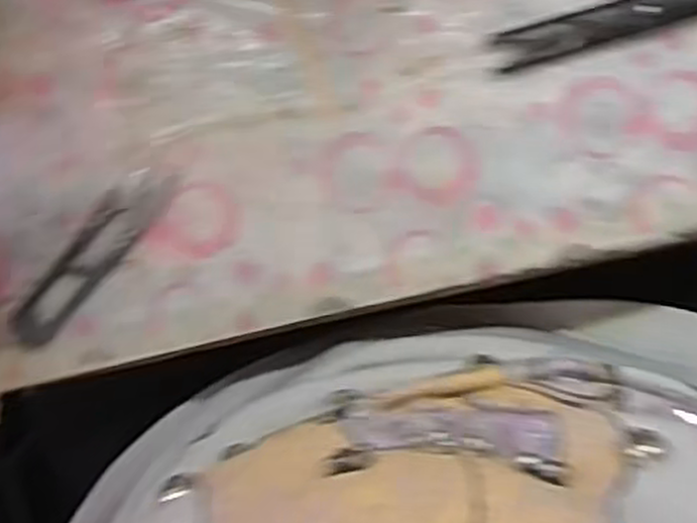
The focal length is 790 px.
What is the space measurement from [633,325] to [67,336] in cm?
28.2

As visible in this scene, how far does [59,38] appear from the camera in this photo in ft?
1.13

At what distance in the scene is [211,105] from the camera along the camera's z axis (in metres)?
0.34

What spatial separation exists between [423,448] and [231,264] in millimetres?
127

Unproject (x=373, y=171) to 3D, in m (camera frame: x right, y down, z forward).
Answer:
(0.011, -0.041, 0.344)

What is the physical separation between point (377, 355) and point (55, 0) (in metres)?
0.22

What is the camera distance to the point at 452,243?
1.132 feet

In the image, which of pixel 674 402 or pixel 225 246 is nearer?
pixel 674 402

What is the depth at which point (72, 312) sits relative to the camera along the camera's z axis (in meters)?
0.35

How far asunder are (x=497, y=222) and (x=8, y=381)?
0.23 metres

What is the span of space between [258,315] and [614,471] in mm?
158

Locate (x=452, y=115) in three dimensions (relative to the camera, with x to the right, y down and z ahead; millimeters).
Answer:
(45, -65, 341)

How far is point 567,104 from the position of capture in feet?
1.11

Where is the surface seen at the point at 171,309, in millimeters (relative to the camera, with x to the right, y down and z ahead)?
(-79, 20, 353)

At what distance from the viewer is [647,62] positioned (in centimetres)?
33.6

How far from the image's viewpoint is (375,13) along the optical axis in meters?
0.34

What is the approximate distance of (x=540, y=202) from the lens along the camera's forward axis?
34.3 centimetres

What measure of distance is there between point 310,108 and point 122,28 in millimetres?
93

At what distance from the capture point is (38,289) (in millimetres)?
354
